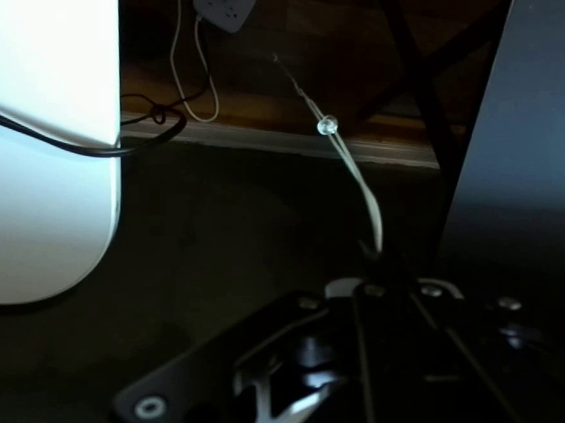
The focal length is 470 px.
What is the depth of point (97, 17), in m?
0.244
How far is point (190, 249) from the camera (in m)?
0.502
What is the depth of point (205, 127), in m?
0.948
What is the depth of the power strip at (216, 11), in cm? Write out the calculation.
True span ~ 9.8 cm
Opposite edges: (197, 11), (249, 11)
Span in the image = 249 - 197 = 52 px
Distance from the camera = focal length * true span / span in the image = 470 * 9.8 / 52 = 88.6 cm
